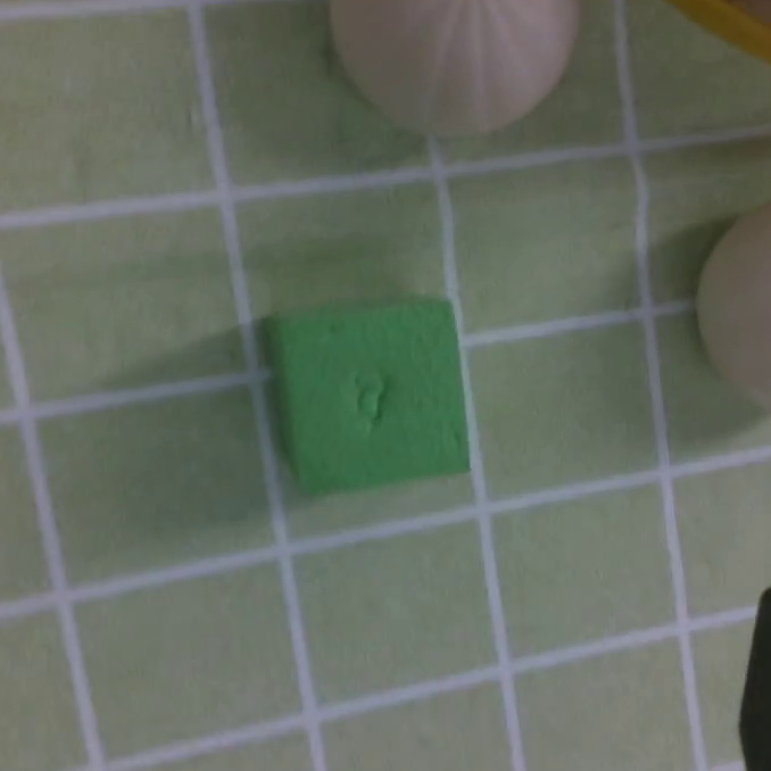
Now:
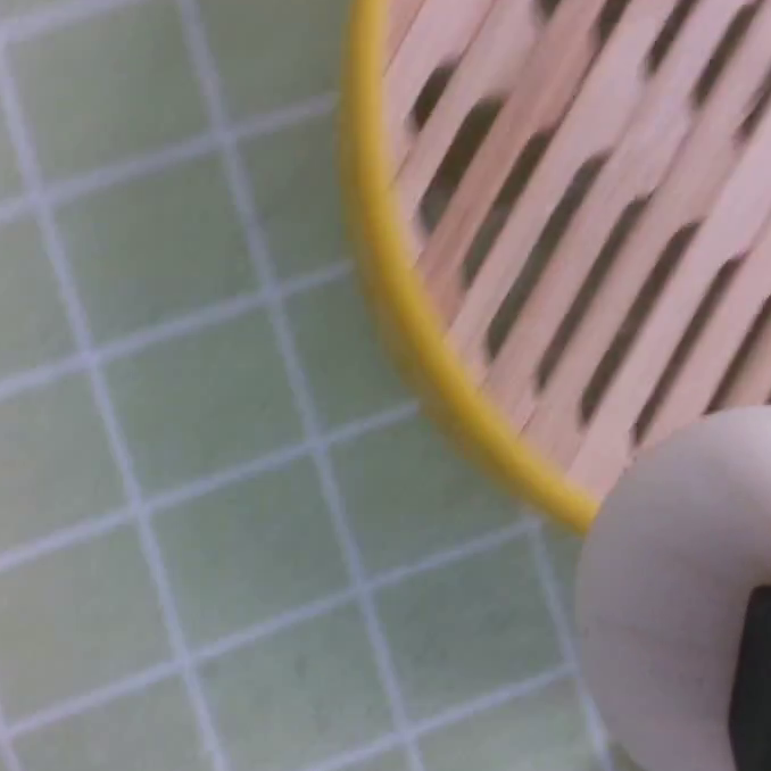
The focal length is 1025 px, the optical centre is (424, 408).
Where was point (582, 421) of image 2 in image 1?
out of view
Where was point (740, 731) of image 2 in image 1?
on the gripper
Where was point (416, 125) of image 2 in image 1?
out of view
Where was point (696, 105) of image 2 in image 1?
out of view
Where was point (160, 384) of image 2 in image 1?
out of view
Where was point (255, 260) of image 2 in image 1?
out of view
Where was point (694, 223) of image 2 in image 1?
out of view
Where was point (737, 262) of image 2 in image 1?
out of view
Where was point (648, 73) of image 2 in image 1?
out of view
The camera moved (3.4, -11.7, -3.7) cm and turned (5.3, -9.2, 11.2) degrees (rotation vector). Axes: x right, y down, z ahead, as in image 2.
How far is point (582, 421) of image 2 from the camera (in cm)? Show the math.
Match in image 1: out of view, so can't triangulate
Estimated depth ≈ 25.2 cm
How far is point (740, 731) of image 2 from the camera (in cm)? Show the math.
Match in image 1: it moves with the camera, so can't triangulate
Estimated depth ≈ 10.9 cm
